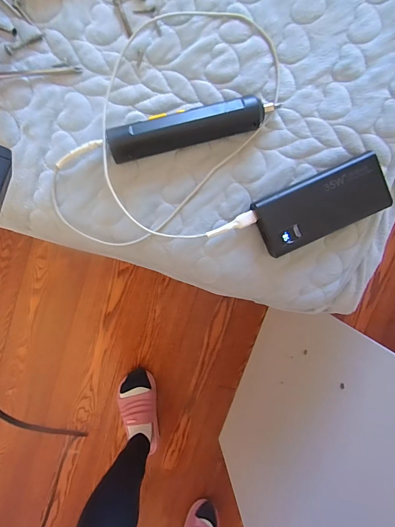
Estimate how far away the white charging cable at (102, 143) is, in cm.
32.6
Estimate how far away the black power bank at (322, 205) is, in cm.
34.9
